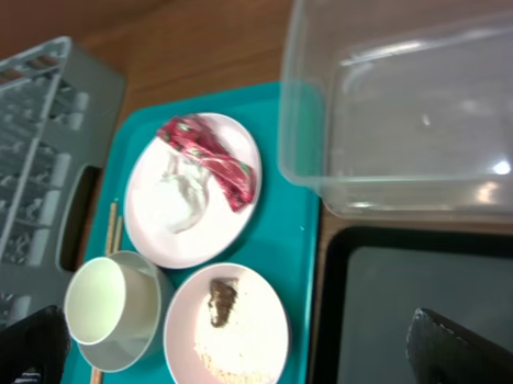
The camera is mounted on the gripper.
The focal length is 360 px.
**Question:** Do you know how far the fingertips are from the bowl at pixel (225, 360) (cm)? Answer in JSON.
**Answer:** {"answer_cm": 26.5}

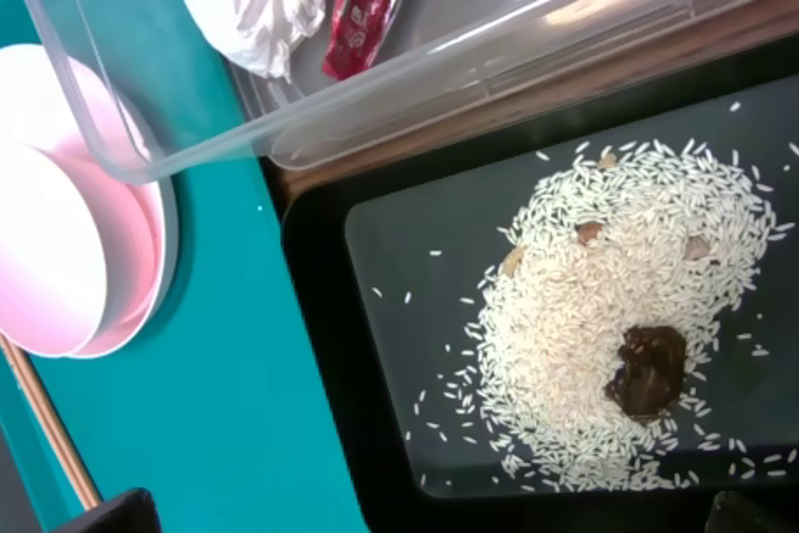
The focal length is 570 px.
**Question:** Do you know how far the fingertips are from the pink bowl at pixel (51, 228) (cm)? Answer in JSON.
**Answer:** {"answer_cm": 36.9}

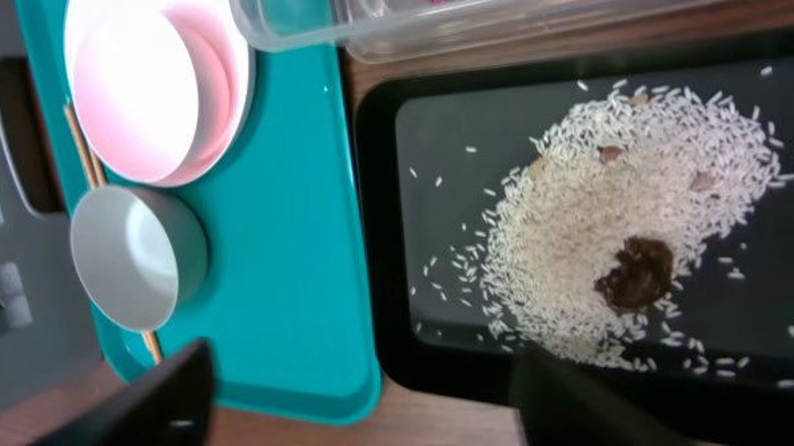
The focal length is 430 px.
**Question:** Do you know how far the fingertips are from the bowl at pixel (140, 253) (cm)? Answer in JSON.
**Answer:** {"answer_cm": 35.4}

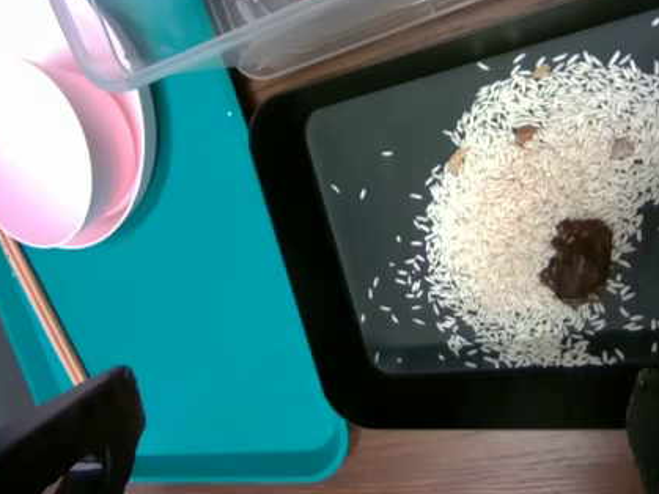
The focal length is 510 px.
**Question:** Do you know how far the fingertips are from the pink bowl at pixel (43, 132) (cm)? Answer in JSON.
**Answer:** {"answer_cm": 34.8}

